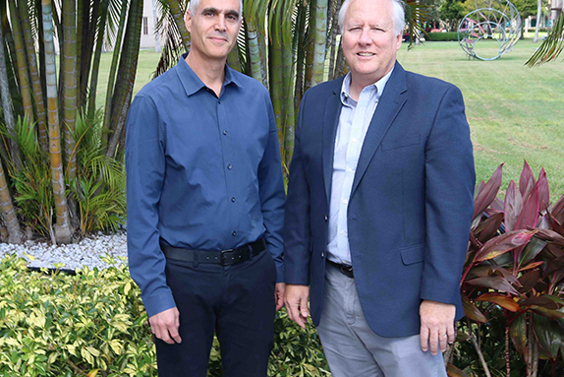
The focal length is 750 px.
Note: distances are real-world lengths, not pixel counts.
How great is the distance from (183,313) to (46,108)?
12.8ft

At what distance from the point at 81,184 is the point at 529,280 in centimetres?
418

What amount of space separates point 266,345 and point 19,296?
129 cm

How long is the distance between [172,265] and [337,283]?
0.53m

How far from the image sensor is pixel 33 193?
5.96 meters

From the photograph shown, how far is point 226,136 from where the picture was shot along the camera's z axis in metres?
2.46

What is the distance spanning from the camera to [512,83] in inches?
816

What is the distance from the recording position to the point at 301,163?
8.00 feet

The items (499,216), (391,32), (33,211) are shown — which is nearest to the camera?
(391,32)

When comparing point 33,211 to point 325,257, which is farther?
point 33,211

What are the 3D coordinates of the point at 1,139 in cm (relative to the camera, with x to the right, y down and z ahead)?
(-230, -40, 613)

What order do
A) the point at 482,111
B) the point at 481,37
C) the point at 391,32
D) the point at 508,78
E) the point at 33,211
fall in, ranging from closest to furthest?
1. the point at 391,32
2. the point at 33,211
3. the point at 482,111
4. the point at 508,78
5. the point at 481,37

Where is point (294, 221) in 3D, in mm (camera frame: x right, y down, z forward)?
(40, 108, 2442)

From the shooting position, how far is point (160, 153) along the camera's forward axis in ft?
7.85

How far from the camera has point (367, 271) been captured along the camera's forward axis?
224cm

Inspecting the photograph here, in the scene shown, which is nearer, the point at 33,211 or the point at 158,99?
the point at 158,99

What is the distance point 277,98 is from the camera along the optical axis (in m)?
4.96

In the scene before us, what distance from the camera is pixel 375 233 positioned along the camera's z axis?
7.31 ft

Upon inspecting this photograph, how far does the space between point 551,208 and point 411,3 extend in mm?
3722

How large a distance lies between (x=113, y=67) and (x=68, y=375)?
392 cm

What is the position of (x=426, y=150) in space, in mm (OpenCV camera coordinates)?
(419, -111, 2176)

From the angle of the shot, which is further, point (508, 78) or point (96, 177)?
point (508, 78)

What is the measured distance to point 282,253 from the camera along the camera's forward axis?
8.64 feet
